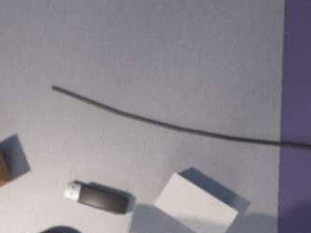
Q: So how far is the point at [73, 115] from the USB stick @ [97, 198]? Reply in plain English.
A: Close to 73 mm.
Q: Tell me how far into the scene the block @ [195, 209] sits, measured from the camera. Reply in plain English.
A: It's 201 mm away.
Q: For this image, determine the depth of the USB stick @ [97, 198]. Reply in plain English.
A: The USB stick @ [97, 198] sits about 219 mm away.
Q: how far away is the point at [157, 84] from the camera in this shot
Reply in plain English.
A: Depth: 248 mm.
